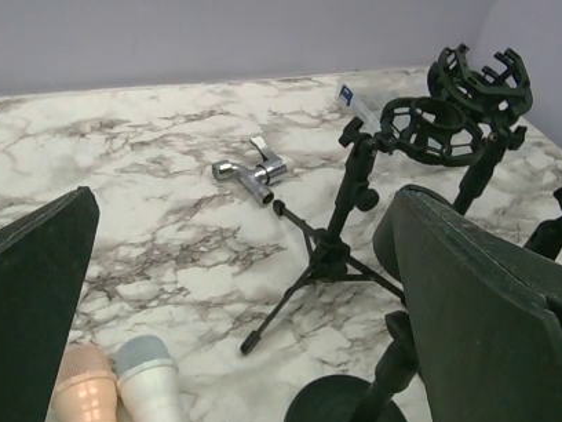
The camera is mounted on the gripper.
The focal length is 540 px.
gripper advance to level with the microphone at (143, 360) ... 2 inches.
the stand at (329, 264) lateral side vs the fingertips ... Right.
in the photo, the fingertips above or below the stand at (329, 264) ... Above.
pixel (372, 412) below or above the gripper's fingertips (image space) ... Below.
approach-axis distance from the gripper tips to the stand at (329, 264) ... 6 inches.
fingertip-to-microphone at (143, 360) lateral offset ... Left by 4 inches.
